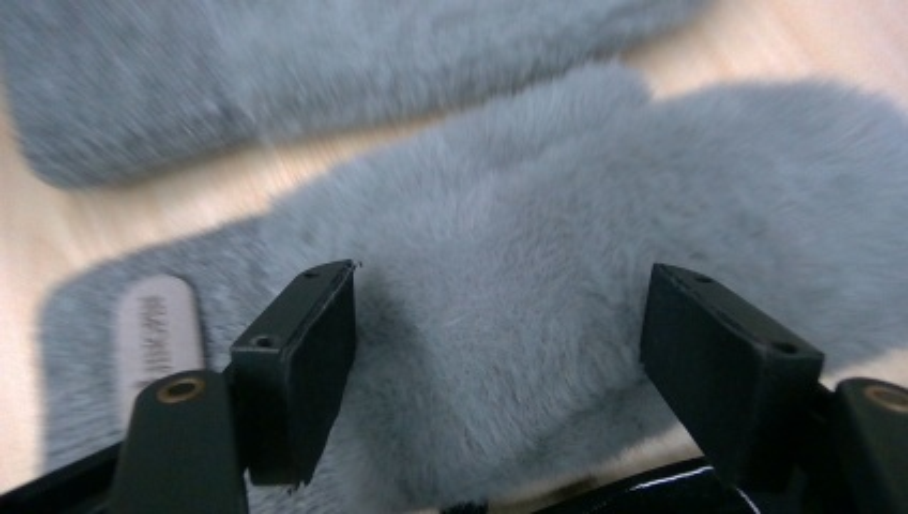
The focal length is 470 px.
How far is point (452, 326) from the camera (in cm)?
10.2
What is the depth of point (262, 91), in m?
0.128
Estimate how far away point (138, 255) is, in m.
0.113
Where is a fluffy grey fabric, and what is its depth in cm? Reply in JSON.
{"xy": [508, 219], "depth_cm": 9.5}
